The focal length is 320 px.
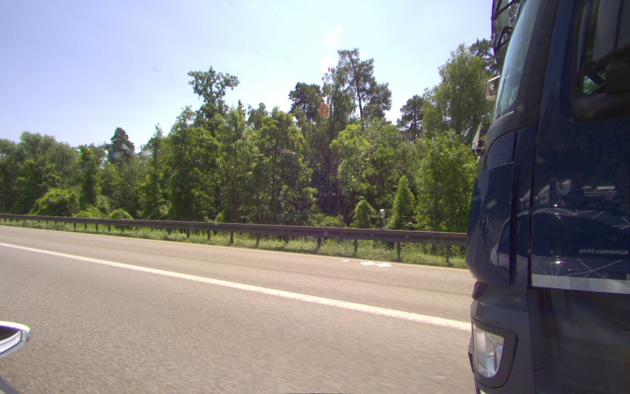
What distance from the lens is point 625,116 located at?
3.83 ft

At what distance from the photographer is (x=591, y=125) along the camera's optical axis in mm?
1260

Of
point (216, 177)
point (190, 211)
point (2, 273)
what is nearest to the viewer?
point (2, 273)

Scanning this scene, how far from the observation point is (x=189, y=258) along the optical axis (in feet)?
30.2

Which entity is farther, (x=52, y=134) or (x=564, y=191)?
(x=52, y=134)

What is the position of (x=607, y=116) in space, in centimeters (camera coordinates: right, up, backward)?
(114, 33, -126)

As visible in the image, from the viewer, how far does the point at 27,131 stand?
52.2 meters

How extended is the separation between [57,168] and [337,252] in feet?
204

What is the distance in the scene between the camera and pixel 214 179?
31886 mm

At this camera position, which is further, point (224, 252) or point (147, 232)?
point (147, 232)

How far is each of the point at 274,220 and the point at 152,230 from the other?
1113 cm

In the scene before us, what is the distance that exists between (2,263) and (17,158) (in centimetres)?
5898

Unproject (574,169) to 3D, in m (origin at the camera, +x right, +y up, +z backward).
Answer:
(1.06, 0.13, -1.32)

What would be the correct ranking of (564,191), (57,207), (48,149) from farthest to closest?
(48,149) > (57,207) > (564,191)

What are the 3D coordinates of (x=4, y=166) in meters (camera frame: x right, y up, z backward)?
(-53.95, 6.11, -55.85)

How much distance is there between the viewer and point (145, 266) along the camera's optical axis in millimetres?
7904

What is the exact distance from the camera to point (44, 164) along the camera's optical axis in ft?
155

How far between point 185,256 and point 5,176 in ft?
236

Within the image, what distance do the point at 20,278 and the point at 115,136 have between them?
258ft

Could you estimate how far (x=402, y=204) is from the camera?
20.0 m

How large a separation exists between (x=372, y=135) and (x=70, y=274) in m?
25.3

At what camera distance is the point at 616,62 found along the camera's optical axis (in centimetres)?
125

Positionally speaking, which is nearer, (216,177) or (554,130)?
(554,130)
